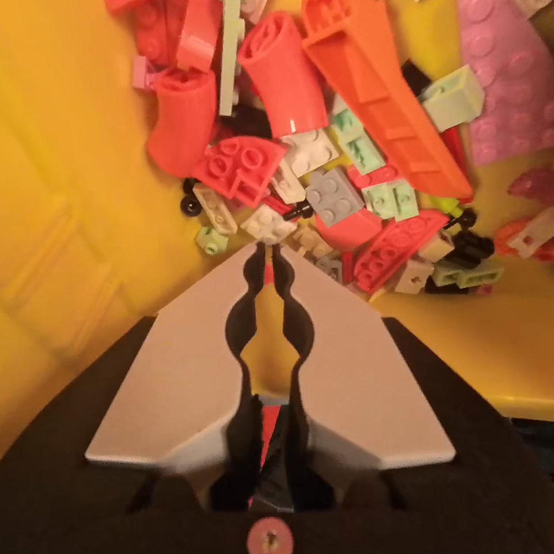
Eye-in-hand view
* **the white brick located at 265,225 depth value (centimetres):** 14.4
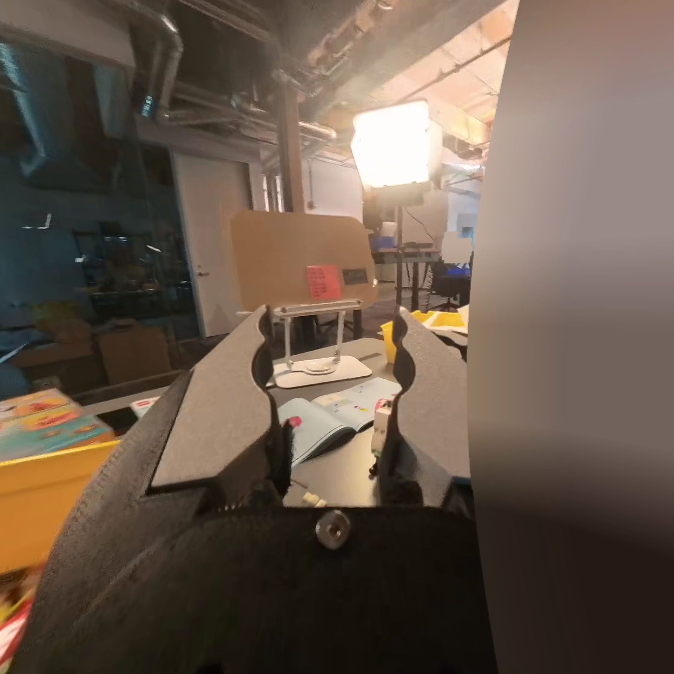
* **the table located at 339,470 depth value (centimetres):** 35.9
